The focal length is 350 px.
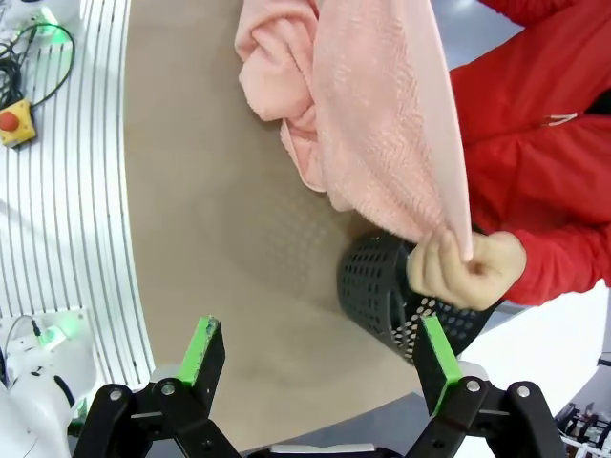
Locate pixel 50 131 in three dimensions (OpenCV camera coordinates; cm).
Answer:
(-54.4, -22.0, 56.6)

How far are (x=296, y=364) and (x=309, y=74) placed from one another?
20.27 inches

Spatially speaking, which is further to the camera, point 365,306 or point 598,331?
point 598,331

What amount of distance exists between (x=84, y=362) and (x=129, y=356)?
0.10 m

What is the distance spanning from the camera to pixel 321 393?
0.64 meters

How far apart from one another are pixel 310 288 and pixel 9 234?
2.131 ft

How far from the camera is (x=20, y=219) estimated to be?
0.55 m

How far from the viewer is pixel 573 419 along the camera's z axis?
2.53m

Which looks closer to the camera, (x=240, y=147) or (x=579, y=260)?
(x=579, y=260)

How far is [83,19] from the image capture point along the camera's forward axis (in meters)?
0.57

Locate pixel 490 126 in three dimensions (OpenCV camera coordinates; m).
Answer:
(0.343, -0.202, 0.560)

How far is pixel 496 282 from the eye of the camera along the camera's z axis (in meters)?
0.30

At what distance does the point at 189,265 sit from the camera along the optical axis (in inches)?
21.67

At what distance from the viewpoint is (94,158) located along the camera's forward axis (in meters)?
0.61

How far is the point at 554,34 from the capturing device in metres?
0.40

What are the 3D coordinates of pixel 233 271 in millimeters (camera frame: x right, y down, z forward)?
(-124, 62, 578)

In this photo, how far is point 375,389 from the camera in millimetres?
691

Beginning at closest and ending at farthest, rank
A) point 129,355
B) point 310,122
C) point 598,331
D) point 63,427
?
point 63,427
point 310,122
point 129,355
point 598,331

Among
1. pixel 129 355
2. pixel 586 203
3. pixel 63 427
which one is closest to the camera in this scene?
pixel 63 427

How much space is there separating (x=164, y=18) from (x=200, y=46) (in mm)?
98

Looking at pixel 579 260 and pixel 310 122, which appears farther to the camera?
pixel 310 122

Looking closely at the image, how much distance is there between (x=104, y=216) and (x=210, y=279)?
0.28m

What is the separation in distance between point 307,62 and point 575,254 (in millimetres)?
502
